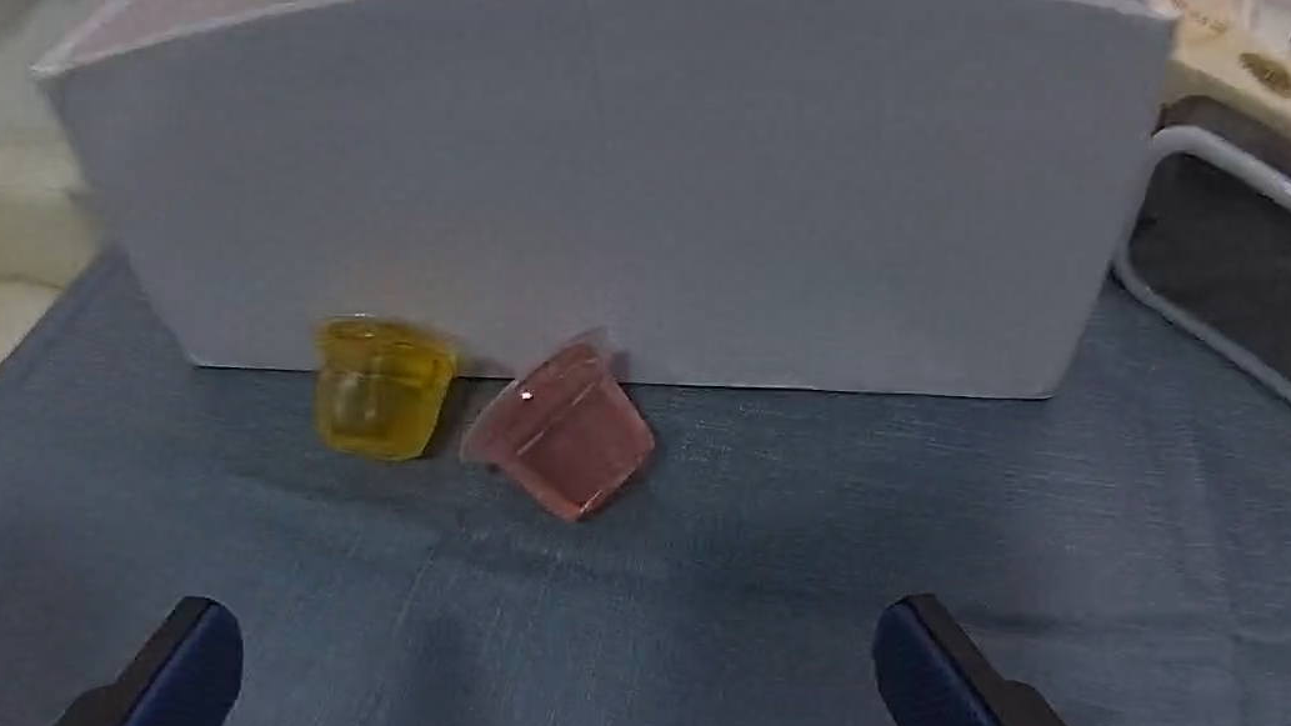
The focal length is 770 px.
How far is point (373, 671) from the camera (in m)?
0.170
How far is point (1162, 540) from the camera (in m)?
0.155
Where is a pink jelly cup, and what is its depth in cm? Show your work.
Location: (561, 430)
Edges: (518, 380), (604, 503)
Size in the image = sqrt((604 - 518)^2 + (503 - 380)^2) = 150 px
Physical size: about 3.6 cm
Distance from the camera = focal length * physical size / size in the image = 770 * 3.6 / 150 = 18.5 cm
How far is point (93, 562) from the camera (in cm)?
20.1
